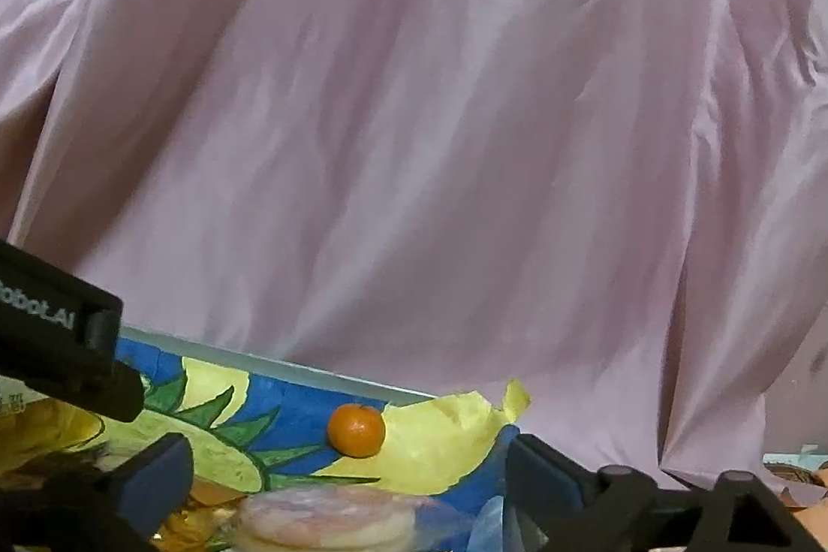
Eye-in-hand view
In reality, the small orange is 1.4 in wide.
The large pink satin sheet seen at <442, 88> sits 14.8 in from the camera.
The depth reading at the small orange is 12.7 in.
